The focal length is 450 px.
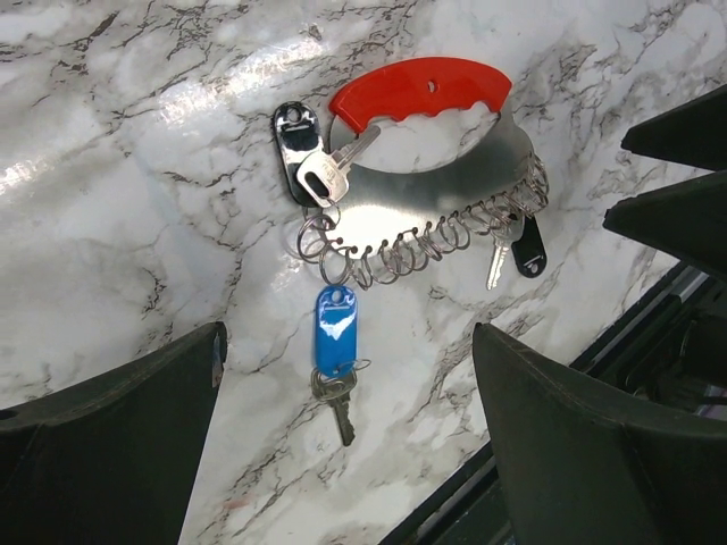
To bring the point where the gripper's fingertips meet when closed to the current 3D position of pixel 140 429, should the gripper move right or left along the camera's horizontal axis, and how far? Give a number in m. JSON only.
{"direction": "left", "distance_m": 0.042}

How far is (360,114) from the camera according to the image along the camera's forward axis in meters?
0.21

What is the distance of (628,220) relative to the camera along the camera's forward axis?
0.20m

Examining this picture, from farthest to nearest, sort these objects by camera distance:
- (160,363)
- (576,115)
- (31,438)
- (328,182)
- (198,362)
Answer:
(576,115), (328,182), (198,362), (160,363), (31,438)

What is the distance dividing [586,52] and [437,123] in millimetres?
137

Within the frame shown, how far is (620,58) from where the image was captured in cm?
31.5

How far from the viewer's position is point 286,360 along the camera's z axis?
0.733 feet

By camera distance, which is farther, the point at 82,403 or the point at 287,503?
the point at 287,503

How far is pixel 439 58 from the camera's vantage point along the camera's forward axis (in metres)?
0.23

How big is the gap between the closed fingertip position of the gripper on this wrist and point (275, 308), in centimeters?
7.7

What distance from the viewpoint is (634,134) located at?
0.25m

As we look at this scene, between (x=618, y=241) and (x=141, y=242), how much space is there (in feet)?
1.10

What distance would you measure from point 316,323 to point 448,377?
0.10 meters

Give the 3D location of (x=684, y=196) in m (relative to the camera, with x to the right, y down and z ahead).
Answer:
(0.129, -0.033, 0.178)

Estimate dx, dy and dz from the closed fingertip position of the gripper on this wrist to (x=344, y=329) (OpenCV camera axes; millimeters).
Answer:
(-5, 8, 83)

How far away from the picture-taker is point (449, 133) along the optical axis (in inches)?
9.85

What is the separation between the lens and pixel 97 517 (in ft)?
0.26

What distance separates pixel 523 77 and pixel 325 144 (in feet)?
0.47

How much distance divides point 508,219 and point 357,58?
133 millimetres

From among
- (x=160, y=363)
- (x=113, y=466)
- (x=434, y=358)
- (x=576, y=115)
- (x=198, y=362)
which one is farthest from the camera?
(x=576, y=115)

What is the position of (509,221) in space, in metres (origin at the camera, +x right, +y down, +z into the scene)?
(0.090, -0.035, 0.280)

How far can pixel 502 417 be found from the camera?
0.390ft

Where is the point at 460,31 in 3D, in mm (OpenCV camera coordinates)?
(52, -136, 243)

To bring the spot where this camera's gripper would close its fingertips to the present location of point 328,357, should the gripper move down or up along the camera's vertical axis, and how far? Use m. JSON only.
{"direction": "down", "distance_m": 0.022}

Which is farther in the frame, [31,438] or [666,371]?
[666,371]

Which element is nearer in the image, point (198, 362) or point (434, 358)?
point (198, 362)

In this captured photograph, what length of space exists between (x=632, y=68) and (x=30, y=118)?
36.9cm
